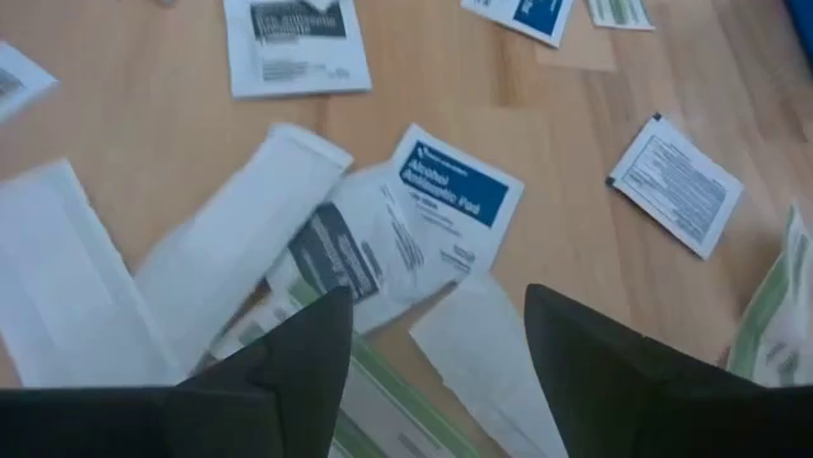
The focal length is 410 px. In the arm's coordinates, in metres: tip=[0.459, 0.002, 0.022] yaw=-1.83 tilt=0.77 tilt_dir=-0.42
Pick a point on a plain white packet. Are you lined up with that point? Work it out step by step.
Plain white packet: at (477, 344)
Going straight down, the gripper lands at: (421, 320)
Gap right in the image ≈ 0.018 m
Gap up in the image ≈ -0.007 m
Image right, in the arm's axes = (cos(yaw), sin(yaw)) = (cos(-1.83), sin(-1.83)) = (-0.256, -0.967)
Image up, in the arm's axes = (-sin(yaw), cos(yaw)) = (0.967, -0.256)
Move = gap right × image right + gap up × image up = 0.018 × (-0.256, -0.967) + (-0.007) × (0.967, -0.256) = (-0.011, -0.016) m
New position = tip + move = (0.459, 0.002) + (-0.011, -0.016) = (0.448, -0.014) m
Length of the move = √((-0.011)² + (-0.016)²) = 0.019 m
Lined up (within 0.02 m)? 0.019 < 0.02, so yes
